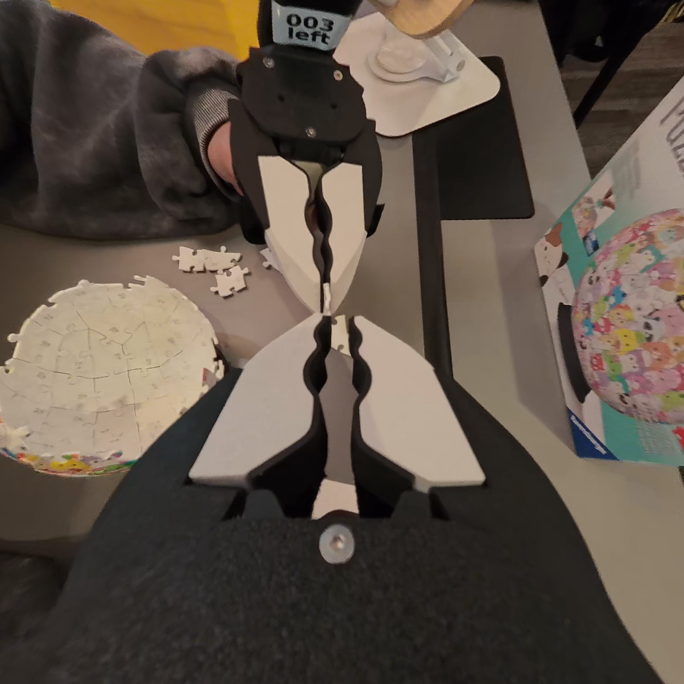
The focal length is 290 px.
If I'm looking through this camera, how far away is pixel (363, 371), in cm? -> approx. 9.6cm
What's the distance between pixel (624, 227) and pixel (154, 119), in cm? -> approx. 35.2cm
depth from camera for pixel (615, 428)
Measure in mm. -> approx. 191mm
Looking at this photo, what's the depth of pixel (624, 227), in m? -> approx. 0.185m
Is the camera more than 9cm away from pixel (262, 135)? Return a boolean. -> true
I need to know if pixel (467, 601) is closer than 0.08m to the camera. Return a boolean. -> true
